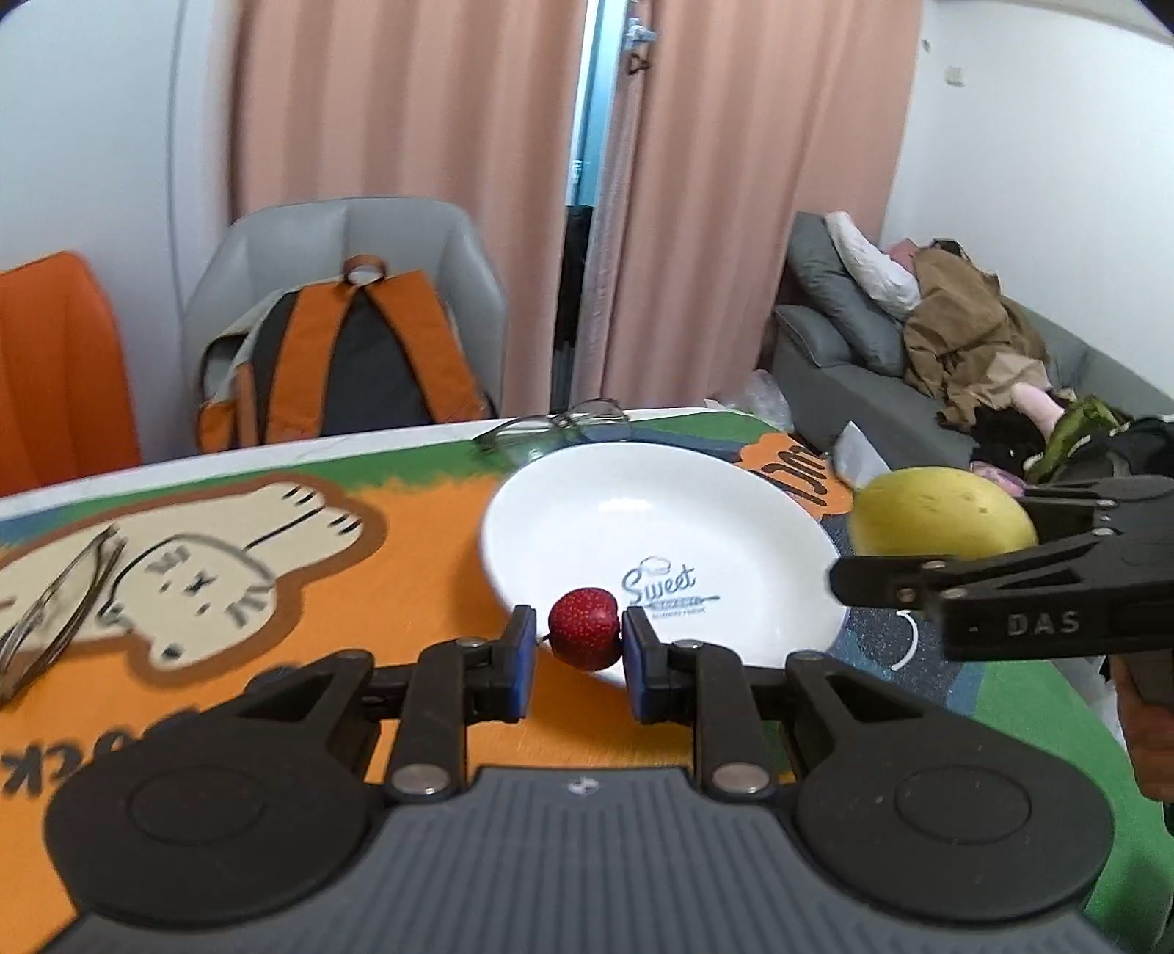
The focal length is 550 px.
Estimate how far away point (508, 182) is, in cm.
126.9
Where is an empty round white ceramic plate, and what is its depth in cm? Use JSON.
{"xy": [558, 514], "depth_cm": 32.3}
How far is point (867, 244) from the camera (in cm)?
173.9
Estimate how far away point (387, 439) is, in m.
0.412
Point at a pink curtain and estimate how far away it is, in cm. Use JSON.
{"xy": [412, 96], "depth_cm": 104.0}
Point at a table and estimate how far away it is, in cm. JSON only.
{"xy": [412, 558], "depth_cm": 30.7}
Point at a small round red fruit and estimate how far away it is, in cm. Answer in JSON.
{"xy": [585, 628], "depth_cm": 14.4}
